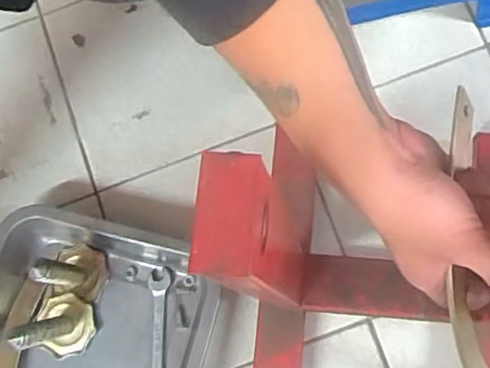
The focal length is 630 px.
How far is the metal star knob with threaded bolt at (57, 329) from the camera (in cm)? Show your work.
Edges: (10, 331), (97, 330)
Real size ≈ 7.3 cm
Apparent size = √((97 - 10)² + (331 - 330)²) = 87 px
Depth = focal length · real size / apparent size = 630 · 7.3 / 87 = 52.9 cm
